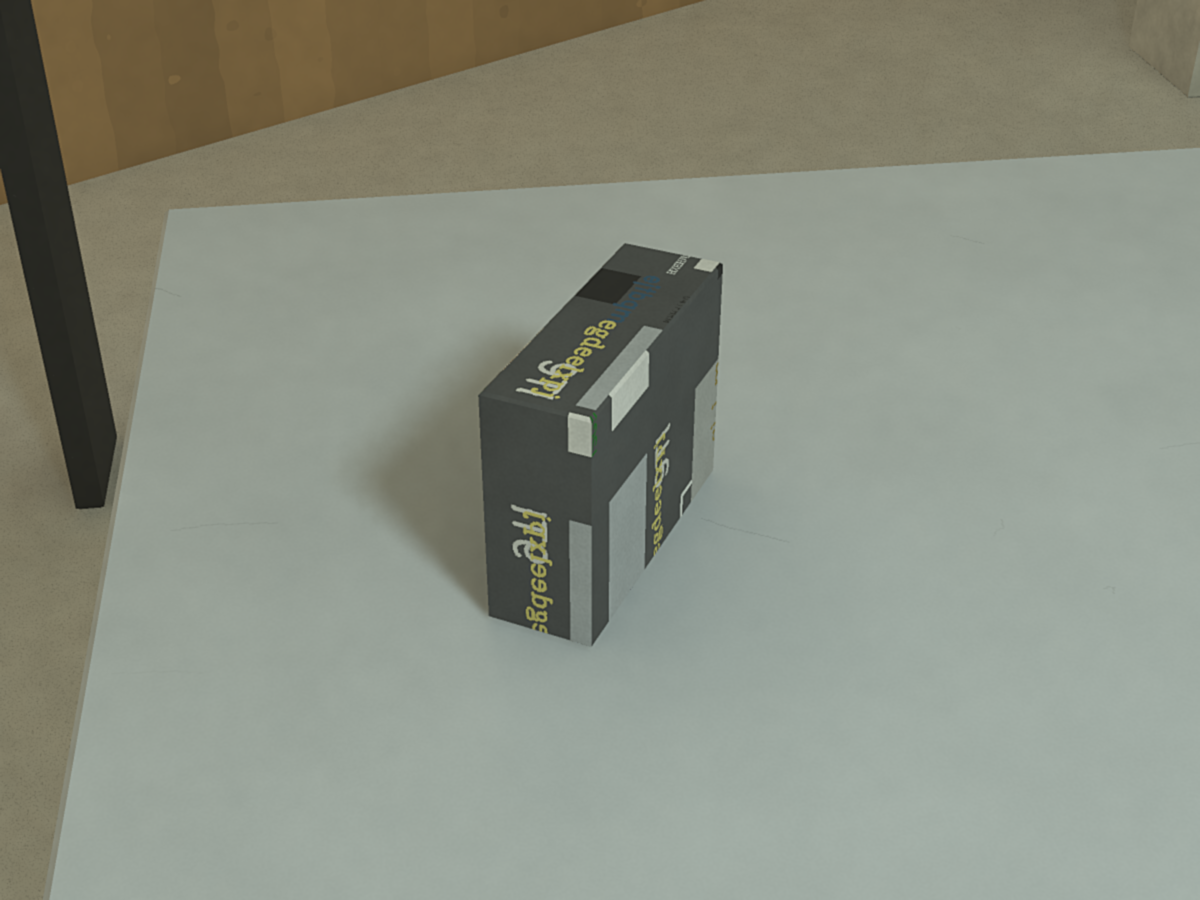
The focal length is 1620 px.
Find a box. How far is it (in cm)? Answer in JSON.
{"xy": [599, 440], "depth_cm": 37.5}
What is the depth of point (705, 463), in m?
0.46
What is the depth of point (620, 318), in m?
0.41
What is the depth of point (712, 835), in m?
0.35
